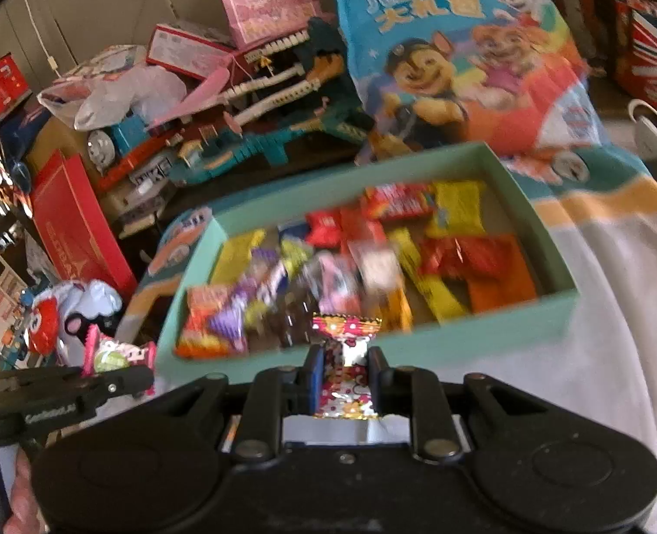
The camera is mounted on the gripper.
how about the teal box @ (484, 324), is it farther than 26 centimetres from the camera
no
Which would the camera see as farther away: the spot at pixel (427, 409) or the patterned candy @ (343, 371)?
the patterned candy @ (343, 371)
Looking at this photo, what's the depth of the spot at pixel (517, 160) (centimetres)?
roughly 37.0 centimetres
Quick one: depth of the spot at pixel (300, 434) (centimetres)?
roughly 24.0 centimetres
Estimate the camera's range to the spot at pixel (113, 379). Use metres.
roughly 0.151 metres
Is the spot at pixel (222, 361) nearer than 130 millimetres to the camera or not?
no
